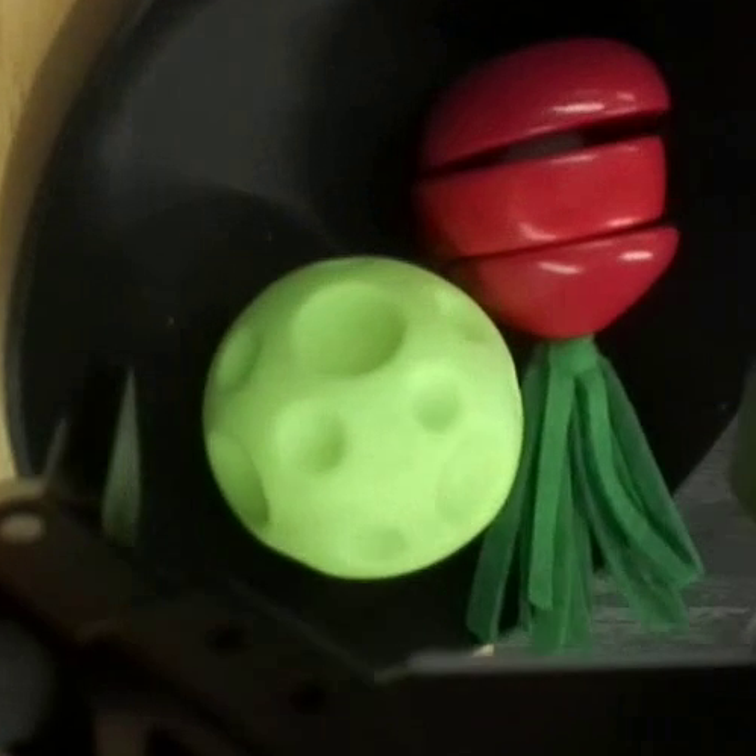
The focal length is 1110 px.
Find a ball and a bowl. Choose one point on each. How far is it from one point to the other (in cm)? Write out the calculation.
Ball: pixel (365, 418), depth ~ 20.4 cm
Bowl: pixel (247, 79), depth ~ 22.3 cm
Offset in the image plane ~ 7.1 cm
Depth offset = 22.3 - 20.4 = 1.9 cm
Distance = sqrt(offset in the image plane**2 + depth offset**2) = sqrt(7.1**2 + 1.9**2) = 7.3 cm
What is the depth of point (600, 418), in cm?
24.2
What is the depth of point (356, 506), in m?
0.21
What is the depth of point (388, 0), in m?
0.23
